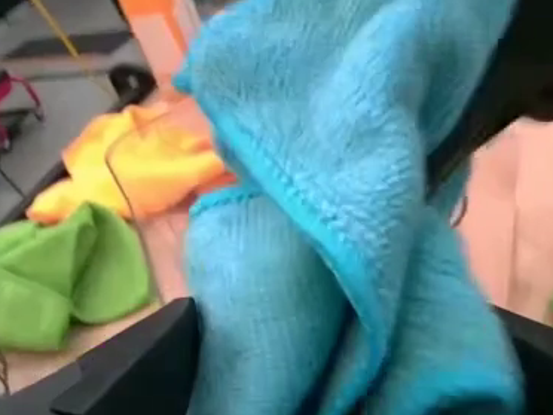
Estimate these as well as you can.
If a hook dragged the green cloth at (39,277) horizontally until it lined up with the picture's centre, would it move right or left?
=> Right
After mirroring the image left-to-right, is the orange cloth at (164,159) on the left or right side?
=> Right
